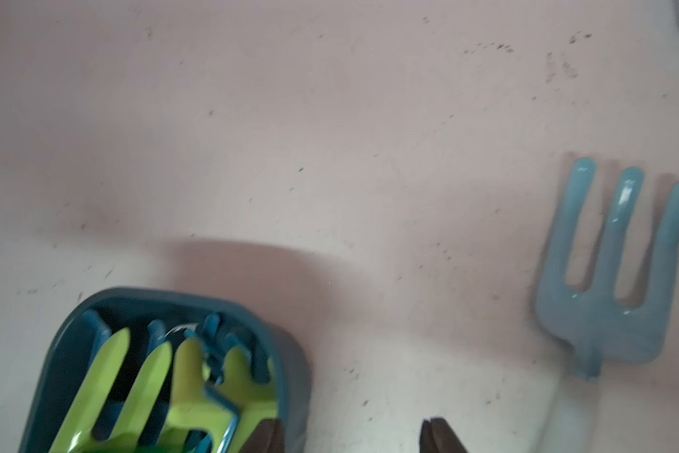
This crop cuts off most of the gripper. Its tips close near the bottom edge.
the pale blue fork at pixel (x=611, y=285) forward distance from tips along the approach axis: 99 mm
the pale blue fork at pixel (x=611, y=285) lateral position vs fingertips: right: 144 mm
